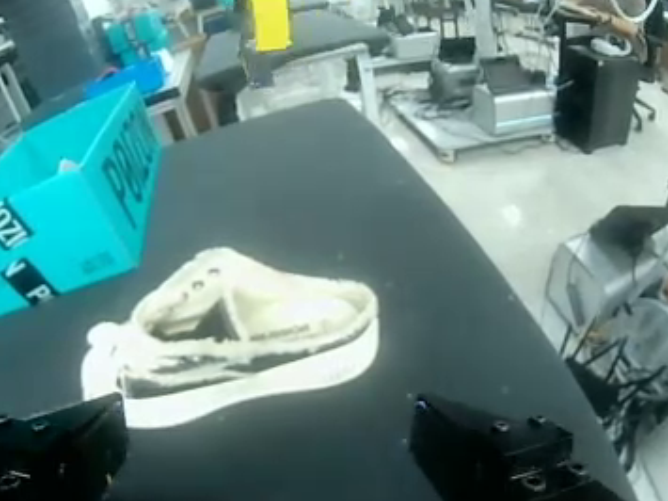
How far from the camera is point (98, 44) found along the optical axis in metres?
1.45

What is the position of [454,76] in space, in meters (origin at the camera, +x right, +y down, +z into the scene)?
(0.743, -1.016, 2.126)

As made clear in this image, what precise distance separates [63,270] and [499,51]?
2317 millimetres

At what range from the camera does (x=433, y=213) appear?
0.46m

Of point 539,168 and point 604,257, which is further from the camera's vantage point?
point 539,168

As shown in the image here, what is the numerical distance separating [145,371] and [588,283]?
1038mm

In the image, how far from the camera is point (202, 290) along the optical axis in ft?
0.98

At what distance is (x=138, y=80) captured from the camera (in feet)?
4.33

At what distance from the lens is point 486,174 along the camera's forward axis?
5.903ft

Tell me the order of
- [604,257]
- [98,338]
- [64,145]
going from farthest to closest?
[604,257]
[64,145]
[98,338]

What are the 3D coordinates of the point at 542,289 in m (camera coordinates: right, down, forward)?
(0.736, 0.126, 1.250)

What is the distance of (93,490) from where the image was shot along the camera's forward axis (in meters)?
0.07

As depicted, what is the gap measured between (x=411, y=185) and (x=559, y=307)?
811mm

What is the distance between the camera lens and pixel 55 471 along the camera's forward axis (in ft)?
0.18

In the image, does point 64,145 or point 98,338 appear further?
point 64,145

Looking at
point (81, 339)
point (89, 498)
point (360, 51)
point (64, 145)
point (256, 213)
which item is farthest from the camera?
point (360, 51)

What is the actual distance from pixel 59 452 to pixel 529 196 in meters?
1.86

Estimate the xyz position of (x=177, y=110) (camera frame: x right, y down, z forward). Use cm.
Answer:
(-56.0, -52.6, 132.4)

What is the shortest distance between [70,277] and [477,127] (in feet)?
6.69

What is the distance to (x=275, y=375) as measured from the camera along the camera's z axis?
29.5cm

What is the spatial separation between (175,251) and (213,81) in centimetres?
98.5

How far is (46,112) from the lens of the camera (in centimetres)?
128.9
